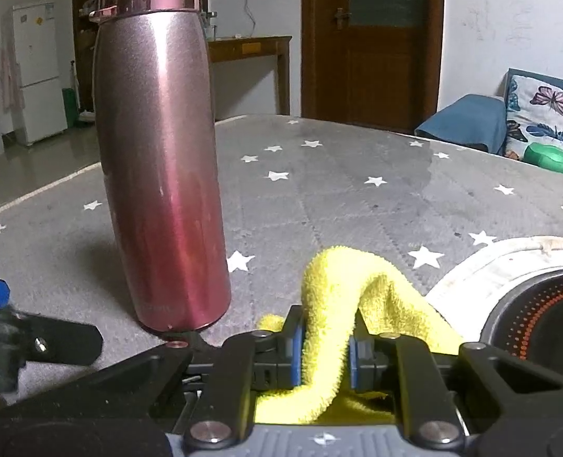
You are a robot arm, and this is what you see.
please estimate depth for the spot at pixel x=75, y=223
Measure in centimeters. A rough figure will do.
Somewhere near 32 cm.
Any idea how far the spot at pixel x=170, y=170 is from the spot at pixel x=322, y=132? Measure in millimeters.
399 mm or so.
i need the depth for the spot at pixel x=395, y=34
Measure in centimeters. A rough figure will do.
It's 201 cm away.
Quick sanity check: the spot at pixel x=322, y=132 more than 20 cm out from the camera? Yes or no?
Yes
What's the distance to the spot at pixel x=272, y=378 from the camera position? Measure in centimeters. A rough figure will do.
Looks like 9 cm.
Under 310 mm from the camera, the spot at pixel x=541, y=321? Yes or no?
Yes
